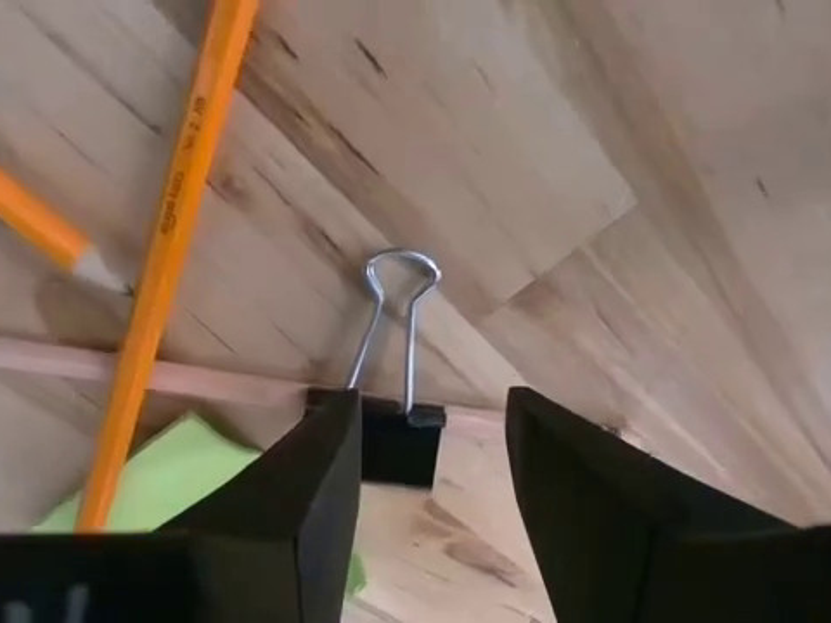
<question>If a hook dragged the orange pencil @ (109,466) horizontally until it lined up with the picture's centre, would it move right or left?</question>
<answer>right</answer>
<question>Would pushing the binder clip @ (402,424) to the left, as seen from the camera, move it toward the orange pencil @ (109,466)?</question>
<answer>yes</answer>
